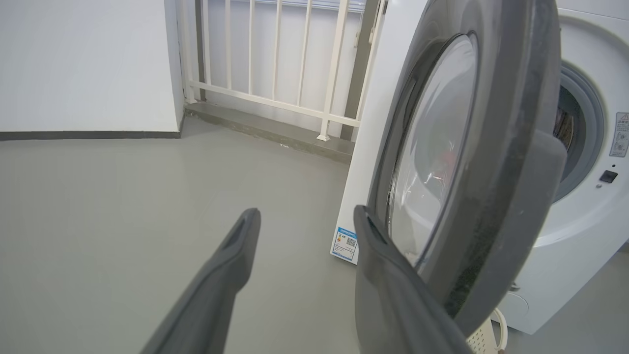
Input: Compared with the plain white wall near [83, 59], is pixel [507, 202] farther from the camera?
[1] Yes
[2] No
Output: 2
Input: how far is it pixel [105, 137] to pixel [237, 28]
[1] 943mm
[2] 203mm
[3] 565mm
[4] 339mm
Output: 1
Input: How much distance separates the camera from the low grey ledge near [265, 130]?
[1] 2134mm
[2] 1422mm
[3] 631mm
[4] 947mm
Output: 2
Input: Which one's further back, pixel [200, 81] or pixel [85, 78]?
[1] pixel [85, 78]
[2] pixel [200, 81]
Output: 2
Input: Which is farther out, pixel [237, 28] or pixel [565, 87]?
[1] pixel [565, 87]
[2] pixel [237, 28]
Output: 2
